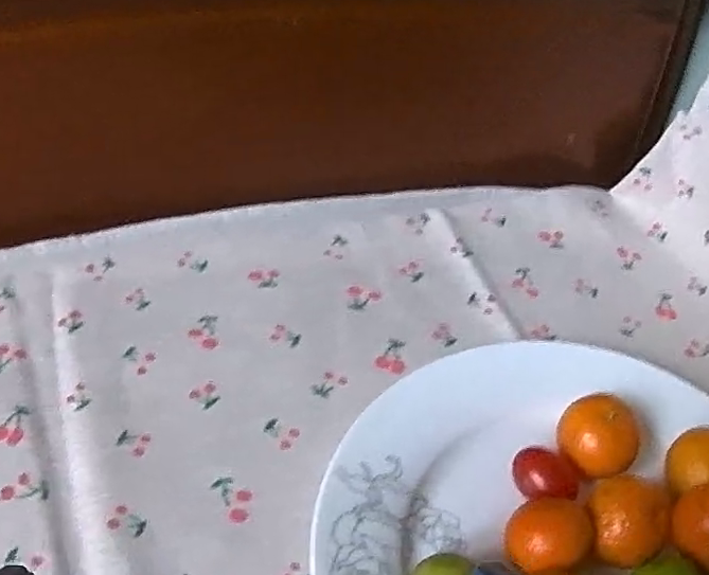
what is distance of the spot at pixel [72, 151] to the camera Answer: Maybe 32.5 cm.
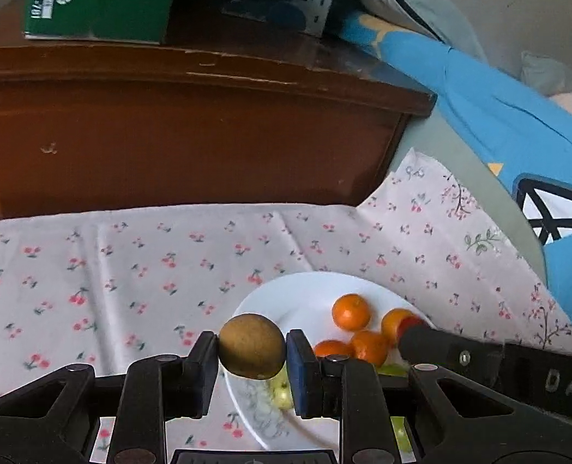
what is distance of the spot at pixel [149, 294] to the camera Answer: Maybe 30.5 cm.
